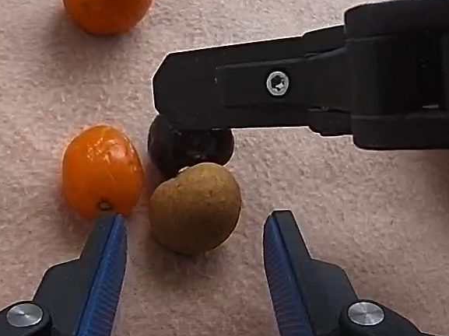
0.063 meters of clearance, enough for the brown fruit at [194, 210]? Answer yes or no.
yes
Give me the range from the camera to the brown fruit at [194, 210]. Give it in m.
0.127
